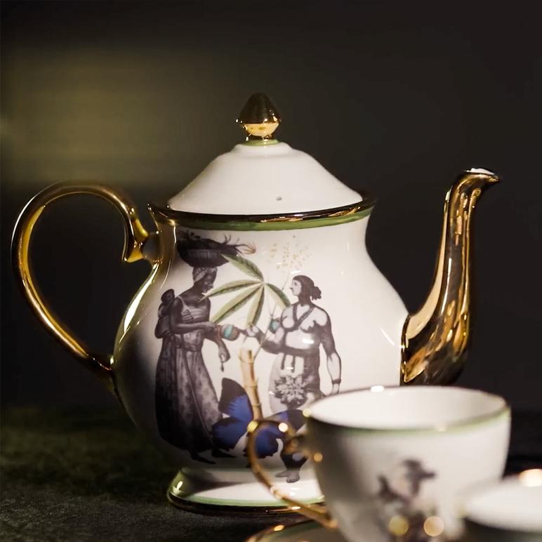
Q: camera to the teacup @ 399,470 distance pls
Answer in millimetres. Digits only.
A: 986
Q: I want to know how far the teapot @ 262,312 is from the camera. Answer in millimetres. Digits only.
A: 1158
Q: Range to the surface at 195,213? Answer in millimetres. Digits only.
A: 1166
